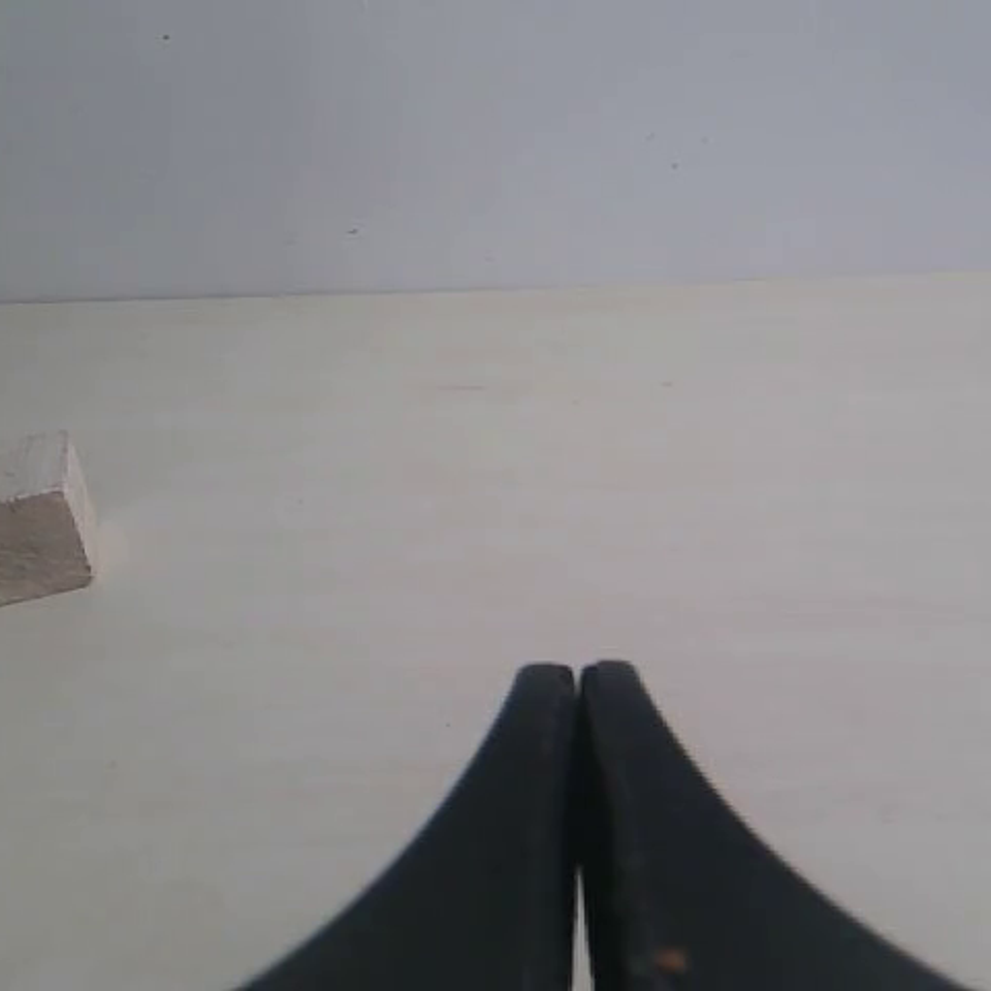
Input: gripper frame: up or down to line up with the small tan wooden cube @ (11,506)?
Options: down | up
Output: down
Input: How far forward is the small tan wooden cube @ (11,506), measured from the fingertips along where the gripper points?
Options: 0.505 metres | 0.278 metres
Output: 0.278 metres
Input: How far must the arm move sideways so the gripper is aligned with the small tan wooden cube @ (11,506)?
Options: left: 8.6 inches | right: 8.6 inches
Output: left: 8.6 inches
